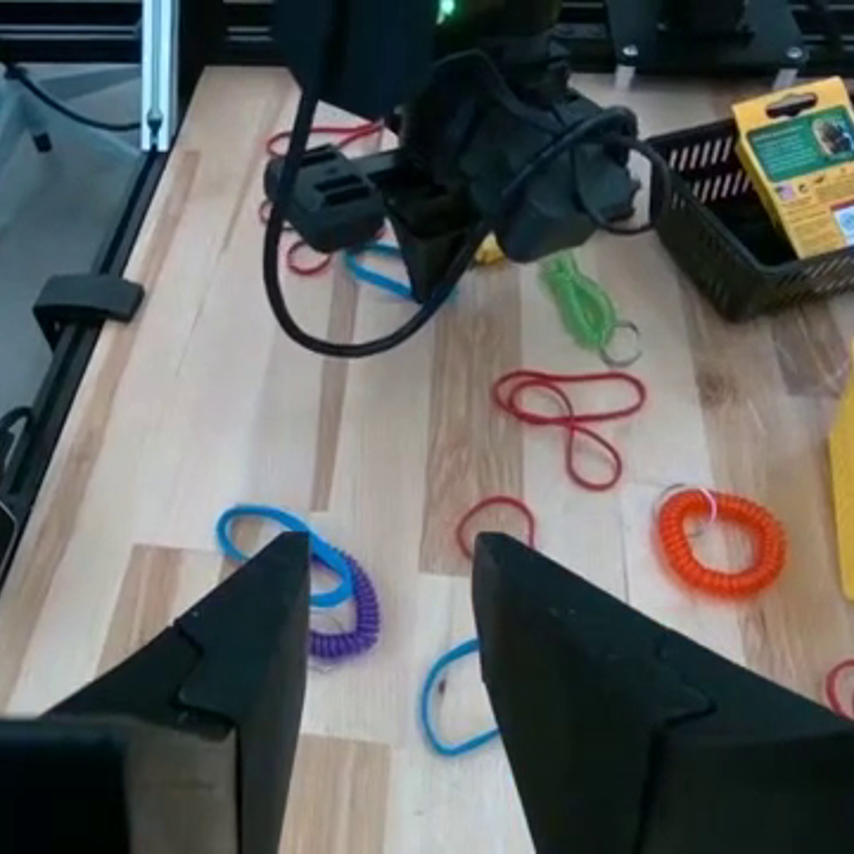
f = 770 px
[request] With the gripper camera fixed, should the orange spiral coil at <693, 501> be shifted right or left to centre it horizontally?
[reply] Left.
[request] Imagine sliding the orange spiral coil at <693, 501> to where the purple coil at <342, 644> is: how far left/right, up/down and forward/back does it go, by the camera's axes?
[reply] 6.3 inches to the left, 2.2 inches down, 1.0 inches back.
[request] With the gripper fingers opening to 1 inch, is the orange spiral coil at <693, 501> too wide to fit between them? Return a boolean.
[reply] True
